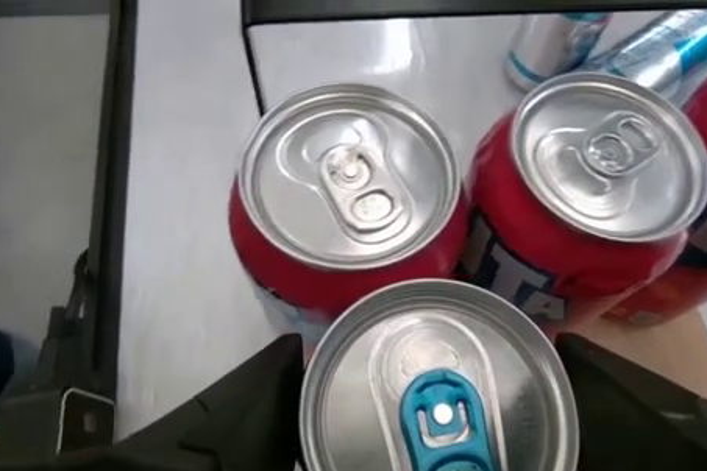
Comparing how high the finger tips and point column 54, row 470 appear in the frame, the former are higher.
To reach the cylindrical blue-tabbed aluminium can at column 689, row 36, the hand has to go right.
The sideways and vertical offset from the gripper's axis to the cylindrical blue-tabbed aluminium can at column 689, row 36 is 18.4 centimetres right and 8.8 centimetres up.
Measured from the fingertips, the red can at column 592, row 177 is 6.7 centimetres away.
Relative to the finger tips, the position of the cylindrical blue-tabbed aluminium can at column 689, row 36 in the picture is higher.
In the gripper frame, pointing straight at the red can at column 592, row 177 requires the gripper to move up.
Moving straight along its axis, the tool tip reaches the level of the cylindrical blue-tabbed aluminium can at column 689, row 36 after 26.2 centimetres.
